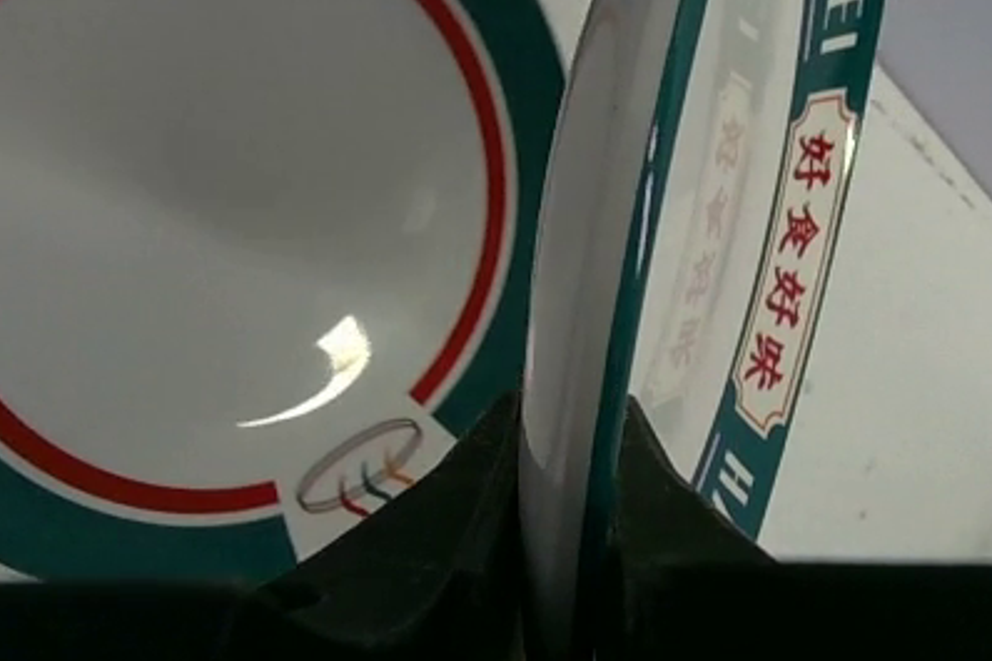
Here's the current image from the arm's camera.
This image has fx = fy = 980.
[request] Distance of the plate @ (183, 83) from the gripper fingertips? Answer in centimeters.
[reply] Looks like 14.9 cm.
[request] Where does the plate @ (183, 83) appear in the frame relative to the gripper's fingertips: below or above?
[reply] In the frame, the plate @ (183, 83) is above the gripper's fingertips.
